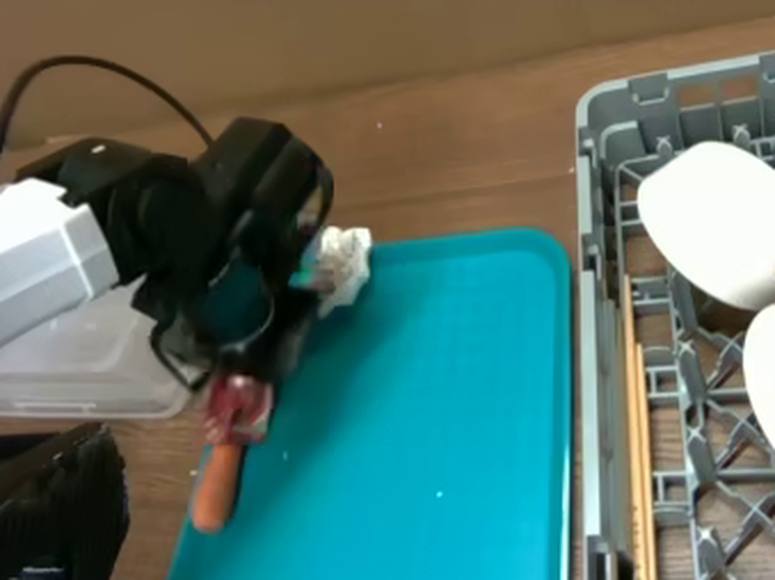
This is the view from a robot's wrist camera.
Sideways, where's the thin wooden chopstick near (636, 450) compared to the fingertips? Tell me briefly.
Something like 10 cm to the right.
Question for the scene: gripper goes 60 cm ahead in its facing direction — is the thin wooden chopstick near (636, 450) still beyond it?
No
